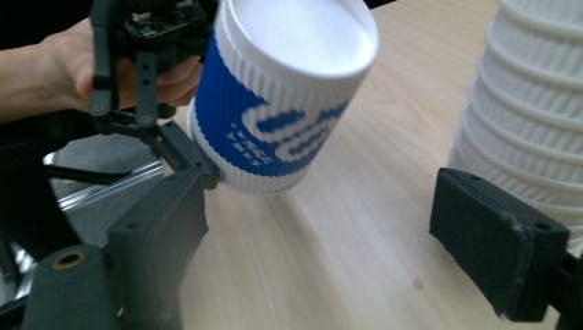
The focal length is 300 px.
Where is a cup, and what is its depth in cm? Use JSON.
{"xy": [290, 57], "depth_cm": 9.8}
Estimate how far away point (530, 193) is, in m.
0.131
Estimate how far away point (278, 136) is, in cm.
12.2
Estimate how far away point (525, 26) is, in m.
0.102
